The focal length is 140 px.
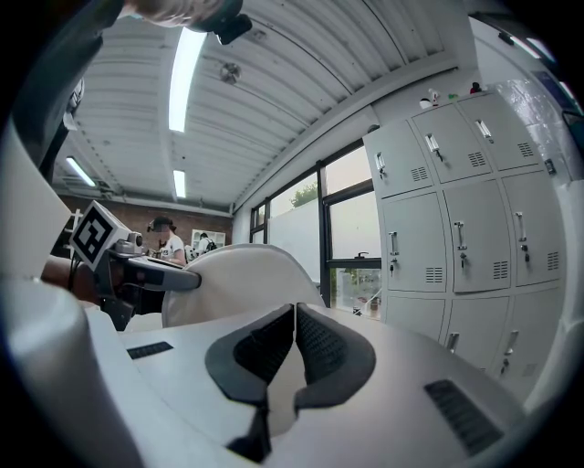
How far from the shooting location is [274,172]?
2.449m

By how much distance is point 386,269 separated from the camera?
0.600 m

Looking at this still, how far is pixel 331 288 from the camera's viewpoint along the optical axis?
5.833 feet

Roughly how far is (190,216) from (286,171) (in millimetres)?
3358

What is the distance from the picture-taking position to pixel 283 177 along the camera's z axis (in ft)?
8.179

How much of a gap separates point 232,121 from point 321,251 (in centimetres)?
222.1

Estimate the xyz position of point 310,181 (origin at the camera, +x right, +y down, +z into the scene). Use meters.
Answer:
(0.239, -0.930, 2.246)

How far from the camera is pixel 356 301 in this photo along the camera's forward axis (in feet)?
4.896

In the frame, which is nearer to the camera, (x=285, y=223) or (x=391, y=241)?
(x=391, y=241)

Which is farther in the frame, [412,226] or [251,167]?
[251,167]

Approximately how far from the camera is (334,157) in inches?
73.18

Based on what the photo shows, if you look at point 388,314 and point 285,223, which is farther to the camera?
point 285,223

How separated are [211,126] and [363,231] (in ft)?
8.232

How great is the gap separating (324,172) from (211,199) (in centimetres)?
354.7

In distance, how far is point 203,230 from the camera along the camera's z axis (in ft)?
12.341

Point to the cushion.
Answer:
(240, 282)

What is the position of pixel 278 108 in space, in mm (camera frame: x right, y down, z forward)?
(-231, -1651, 1399)

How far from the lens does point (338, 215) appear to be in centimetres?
173.4
